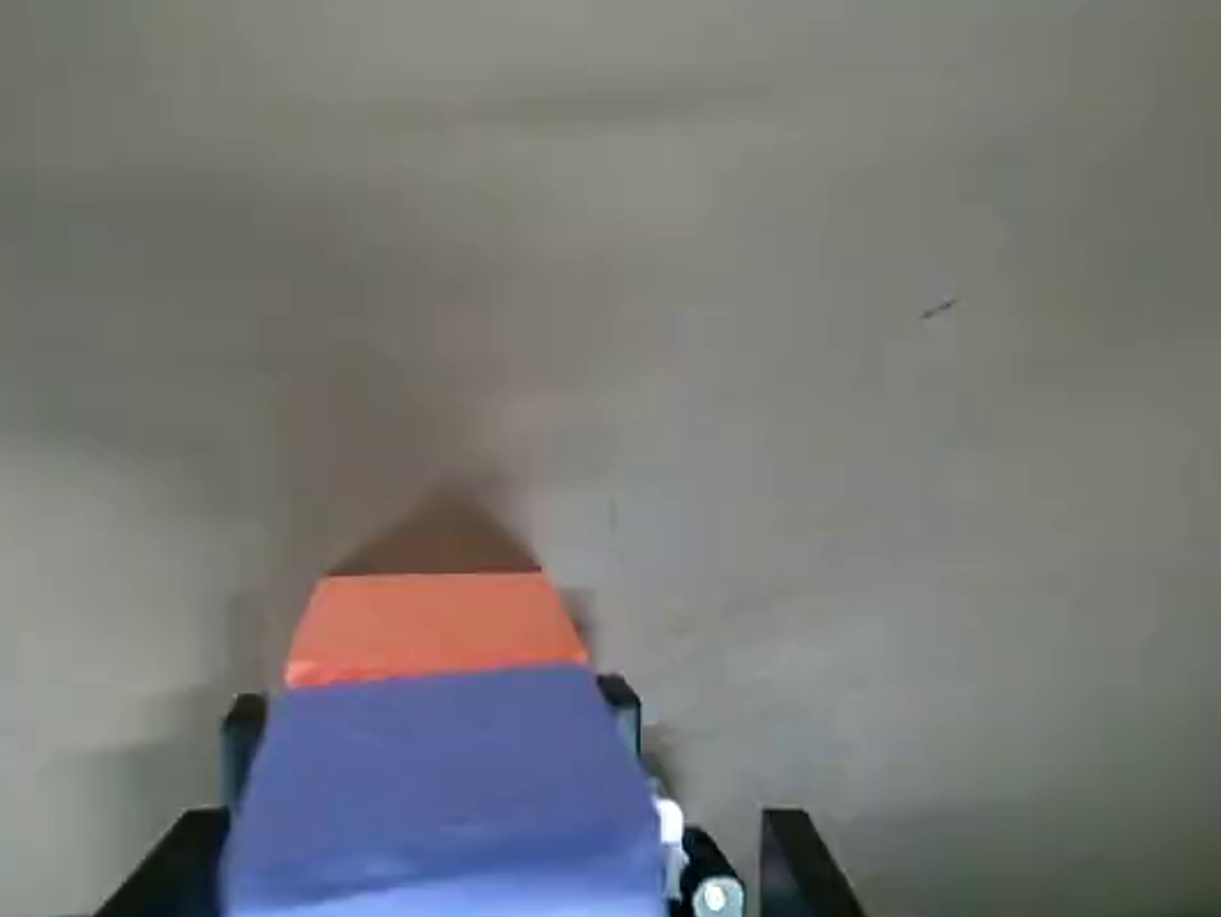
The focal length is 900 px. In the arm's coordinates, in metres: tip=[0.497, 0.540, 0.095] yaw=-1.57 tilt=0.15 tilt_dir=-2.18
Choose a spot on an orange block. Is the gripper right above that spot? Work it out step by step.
Orange block: at (434, 630)
Where the gripper would land: (504, 816)
Error right in the image ≈ -0.012 m
Error up in the image ≈ 0.022 m
Image right, in the arm's axes = (cos(yaw), sin(yaw)) = (cos(-1.57), sin(-1.57)) = (0.001, -1.000)
Image up, in the arm's axes = (-sin(yaw), cos(yaw)) = (1.000, 0.001)
Move = error right * image right + error up * image up = -0.012 * (0.001, -1.000) + 0.022 * (1.000, 0.001) = (0.022, 0.012) m
Goal = tip + move = (0.497, 0.540) + (0.022, 0.012) = (0.519, 0.552) m
Distance to move = sqrt(0.022^2 + 0.012^2) = 0.025 m
Lined up (within 0.02 m)? 0.025 >= 0.02, so no
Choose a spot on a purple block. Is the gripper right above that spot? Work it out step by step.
Purple block: at (438, 844)
Where the gripper would land: (504, 816)
Error right in the image ≈ -0.010 m
Error up in the image ≈ 0.020 m (measured in the arm's xy plane; from this camera angle, the point appears below the landing spot)
Image right, in the arm's axes = (cos(yaw), sin(yaw)) = (cos(-1.57), sin(-1.57)) = (0.001, -1.000)
Image up, in the arm's axes = (-sin(yaw), cos(yaw)) = (1.000, 0.001)
Move = error right * image right + error up * image up = -0.010 * (0.001, -1.000) + 0.020 * (1.000, 0.001) = (0.020, 0.010) m
Goal = tip + move = (0.497, 0.540) + (0.020, 0.010) = (0.517, 0.550) m
Distance to move = sqrt(0.020^2 + 0.010^2) = 0.022 m
Lined up (within 0.02 m)? 0.022 >= 0.02, so no
